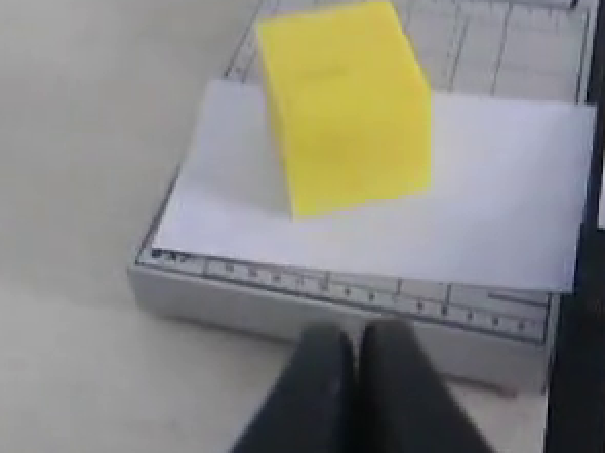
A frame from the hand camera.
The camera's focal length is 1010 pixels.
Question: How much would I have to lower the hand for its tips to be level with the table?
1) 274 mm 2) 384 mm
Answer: 1) 274 mm

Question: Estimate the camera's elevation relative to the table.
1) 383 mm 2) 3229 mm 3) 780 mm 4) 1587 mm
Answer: 1) 383 mm

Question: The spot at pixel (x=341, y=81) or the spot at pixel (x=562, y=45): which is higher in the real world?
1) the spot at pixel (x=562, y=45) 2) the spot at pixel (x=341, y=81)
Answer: 2) the spot at pixel (x=341, y=81)

